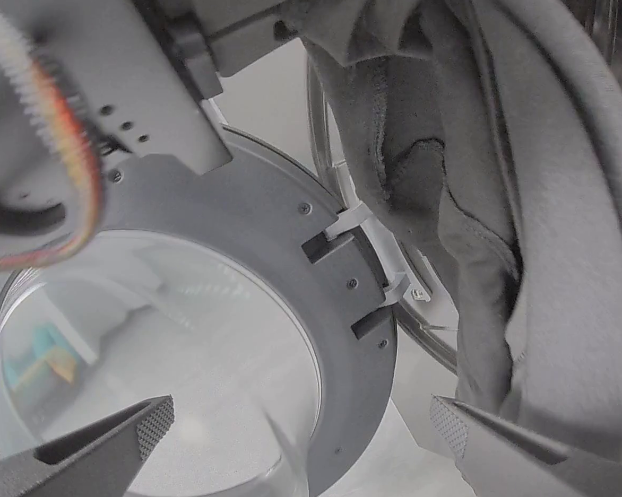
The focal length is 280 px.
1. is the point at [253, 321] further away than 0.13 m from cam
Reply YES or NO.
YES
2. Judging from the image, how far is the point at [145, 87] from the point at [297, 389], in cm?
Around 23.1 cm, point to point.
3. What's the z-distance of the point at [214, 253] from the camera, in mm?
Looks like 178 mm.
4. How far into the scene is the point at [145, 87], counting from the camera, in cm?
4.4 cm from the camera.
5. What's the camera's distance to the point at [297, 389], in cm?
Approximately 21.7 cm.
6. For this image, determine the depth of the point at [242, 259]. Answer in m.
I'd say 0.183 m.
